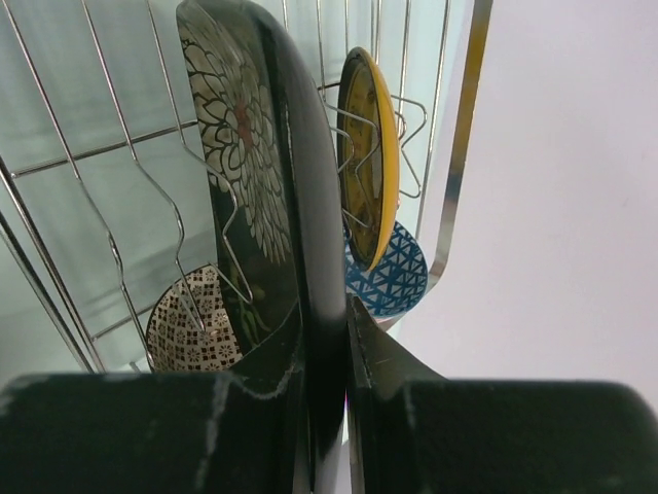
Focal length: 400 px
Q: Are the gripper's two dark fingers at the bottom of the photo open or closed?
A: Closed
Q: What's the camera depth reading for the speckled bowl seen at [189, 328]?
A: About 11.0 inches.
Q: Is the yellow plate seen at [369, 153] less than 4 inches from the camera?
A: No
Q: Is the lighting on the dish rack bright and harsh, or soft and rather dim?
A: Soft and rather dim
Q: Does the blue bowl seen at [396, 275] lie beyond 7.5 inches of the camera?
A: Yes
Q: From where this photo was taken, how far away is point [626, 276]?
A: The depth is 15.7 inches.
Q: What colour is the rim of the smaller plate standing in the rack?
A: Yellow
